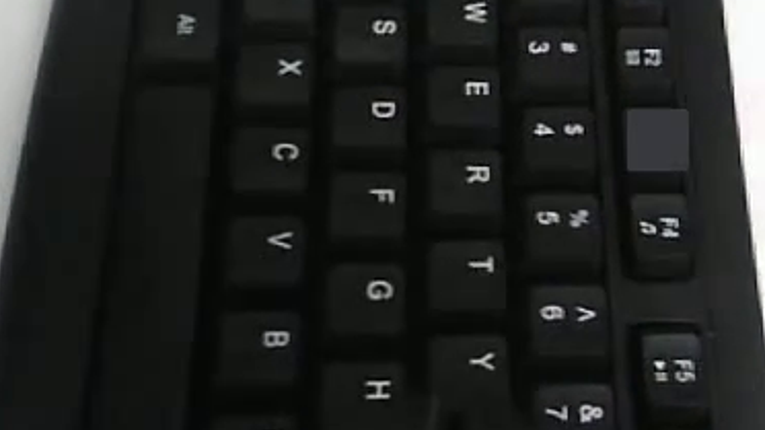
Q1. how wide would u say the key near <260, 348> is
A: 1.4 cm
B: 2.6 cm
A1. A: 1.4 cm

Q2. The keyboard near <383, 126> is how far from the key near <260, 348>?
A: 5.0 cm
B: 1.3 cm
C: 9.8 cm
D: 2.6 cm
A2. A: 5.0 cm

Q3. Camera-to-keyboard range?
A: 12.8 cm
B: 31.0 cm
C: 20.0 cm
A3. C: 20.0 cm

